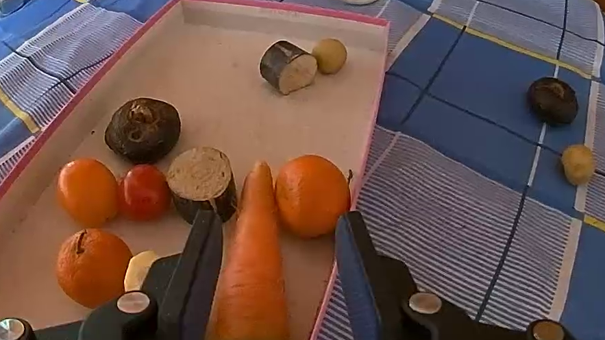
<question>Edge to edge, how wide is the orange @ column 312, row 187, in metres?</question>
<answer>0.04 m</answer>
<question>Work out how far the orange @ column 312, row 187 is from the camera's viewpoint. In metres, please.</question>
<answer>0.20 m</answer>
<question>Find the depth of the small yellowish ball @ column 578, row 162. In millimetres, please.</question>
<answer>221 mm</answer>
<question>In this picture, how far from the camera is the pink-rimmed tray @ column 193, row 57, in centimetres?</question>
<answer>34 cm</answer>
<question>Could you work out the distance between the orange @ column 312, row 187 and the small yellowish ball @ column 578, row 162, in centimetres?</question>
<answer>18 cm</answer>
